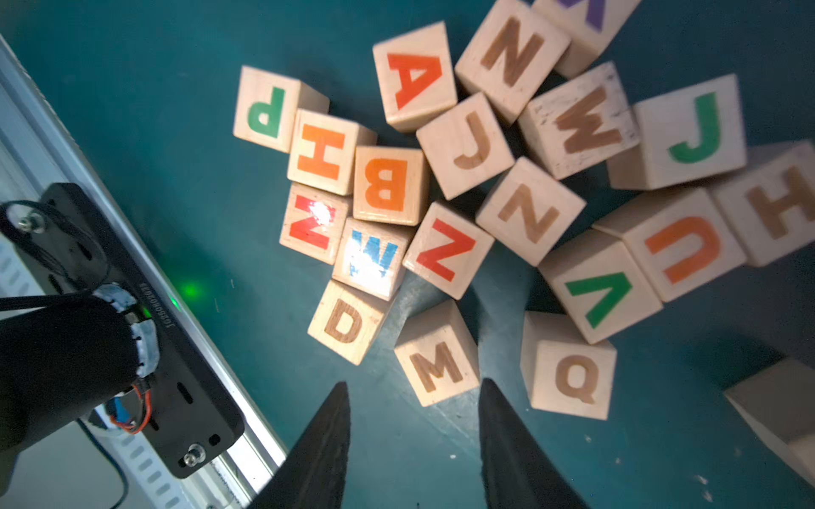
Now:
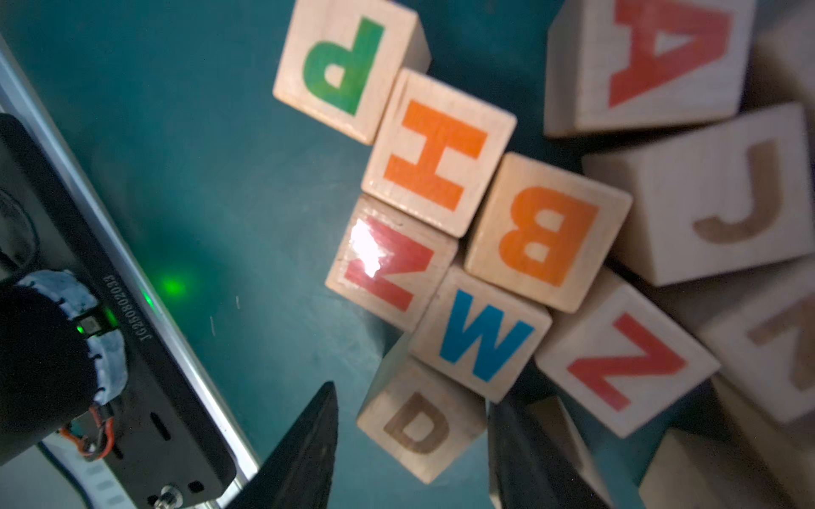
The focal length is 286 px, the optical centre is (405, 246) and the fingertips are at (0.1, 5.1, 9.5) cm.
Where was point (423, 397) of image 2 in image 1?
[342, 300]
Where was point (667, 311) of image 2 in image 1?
[462, 215]
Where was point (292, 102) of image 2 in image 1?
[243, 136]
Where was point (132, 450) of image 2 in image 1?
[165, 418]
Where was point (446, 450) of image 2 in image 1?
[363, 335]
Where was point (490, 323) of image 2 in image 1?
[374, 247]
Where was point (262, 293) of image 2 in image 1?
[248, 274]
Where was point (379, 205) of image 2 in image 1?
[301, 187]
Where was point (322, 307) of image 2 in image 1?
[290, 275]
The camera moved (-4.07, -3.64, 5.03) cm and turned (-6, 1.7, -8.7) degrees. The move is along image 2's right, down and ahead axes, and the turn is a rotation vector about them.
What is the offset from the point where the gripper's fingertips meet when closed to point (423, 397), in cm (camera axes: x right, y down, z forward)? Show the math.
Match in image 1: (342, 300)
Lens distortion: small
With the camera's turn undone = (342, 300) rotated by (6, -1.7, 8.7) degrees = (329, 259)
Disparity in y = 259 − 397 = -138 px
Pixels from centre = 259 − 246 = 13 px
Depth = (focal length × move down − pixels from centre × move ahead) / disparity = (286 × (-3.64) − 13 × 5.03) / (-138) = (-1041.04 − 65.39) / (-138) = -1106.43 / (-138) = 8.0 cm
Right of the camera ≈ 0.5 cm
Down from the camera ≈ 4.0 cm
From the fingertips = (right, down, depth) − fingertips = (0.5, 4.0, 8.0) − (0.1, 5.1, 9.5) = (0.4, -1.1, -1.5) cm
Would closing now pinch that exact spot? maybe
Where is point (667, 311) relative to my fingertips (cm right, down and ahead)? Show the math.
Match in image 1: (462, 215)
Lens distortion: small
With the camera's turn undone = (462, 215) rotated by (6, -1.7, 8.7) degrees = (460, 193)
Disparity in x = 460 − 667 = -207 px
Pixels from centre = 460 − 405 = 55 px
Depth = (focal length × move right − pixels from centre × move ahead) / disparity = (286 × (-4.07) − 55 × 5.03) / (-207) = (-1164.02 − 276.65) / (-207) = -1440.67 / (-207) = 7.0 cm
Right of the camera = (x − centre x) × depth / focal length = (667 − 405) × 7.0 / 286 = 6.4 cm
Down from the camera = (y − centre y) × depth / focal length = (311 − 246) × 7.0 / 286 = 1.6 cm
From the fingertips = (right, down, depth) − fingertips = (6.4, 1.6, 7.0) − (0.1, 5.1, 9.5) = (6.3, -3.5, -2.5) cm
Would closing now pinch that exact spot? no
